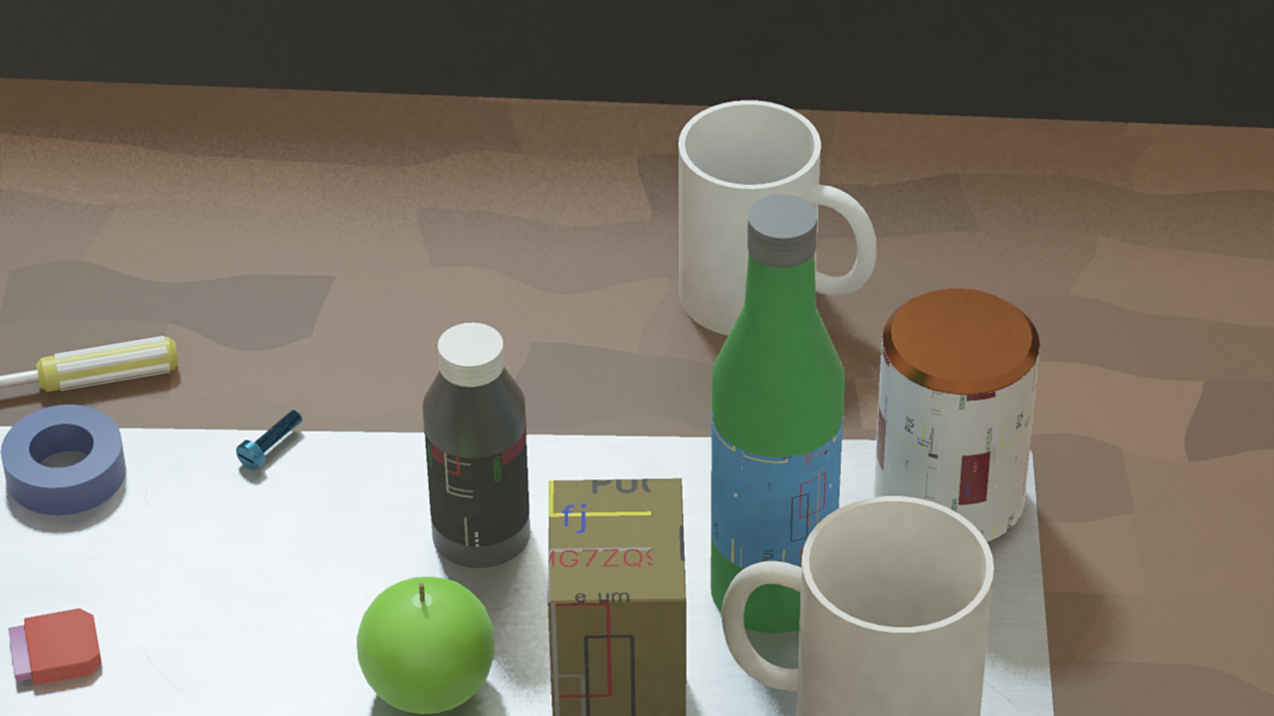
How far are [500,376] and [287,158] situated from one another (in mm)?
345

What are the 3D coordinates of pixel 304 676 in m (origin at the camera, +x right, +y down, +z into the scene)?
(-0.156, 0.149, 1.547)

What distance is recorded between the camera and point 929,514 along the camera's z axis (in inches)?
57.84

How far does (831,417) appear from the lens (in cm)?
148.7

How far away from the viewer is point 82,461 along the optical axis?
1.63 metres

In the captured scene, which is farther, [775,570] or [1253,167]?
[1253,167]

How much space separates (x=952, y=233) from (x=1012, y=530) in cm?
22.8

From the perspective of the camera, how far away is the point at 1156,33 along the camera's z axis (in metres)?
2.03

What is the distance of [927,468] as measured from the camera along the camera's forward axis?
5.148 ft

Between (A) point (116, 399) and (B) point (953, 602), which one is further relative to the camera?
(A) point (116, 399)

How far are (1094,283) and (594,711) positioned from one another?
440 mm

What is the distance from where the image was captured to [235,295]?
175.2cm

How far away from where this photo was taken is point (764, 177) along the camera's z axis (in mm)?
1739

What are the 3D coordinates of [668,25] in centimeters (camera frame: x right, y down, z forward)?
(1.9, -20.7, 205.8)

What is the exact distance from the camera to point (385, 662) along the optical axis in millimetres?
1495

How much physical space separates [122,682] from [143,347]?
0.712ft
